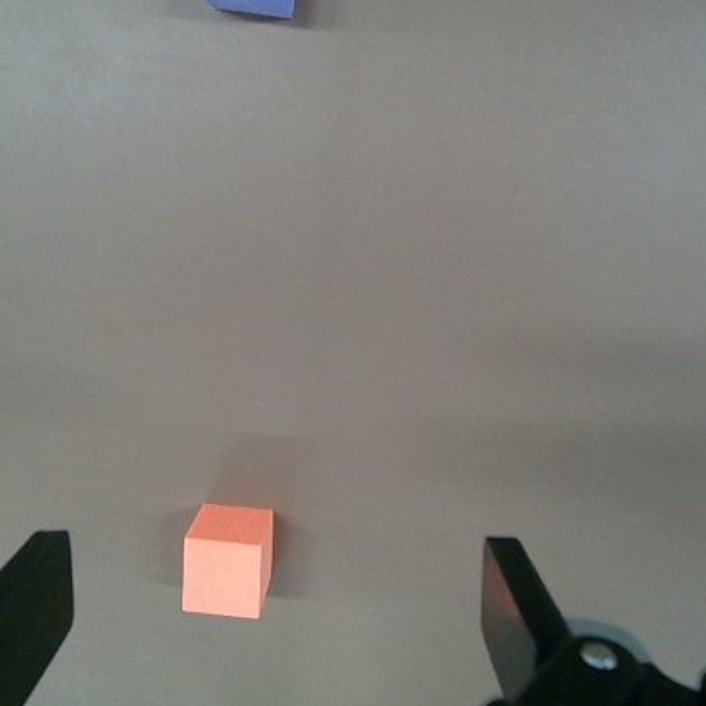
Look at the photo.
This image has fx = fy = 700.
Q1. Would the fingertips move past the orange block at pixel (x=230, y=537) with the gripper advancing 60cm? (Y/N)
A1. Y

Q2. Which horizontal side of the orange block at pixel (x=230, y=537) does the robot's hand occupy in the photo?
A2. right

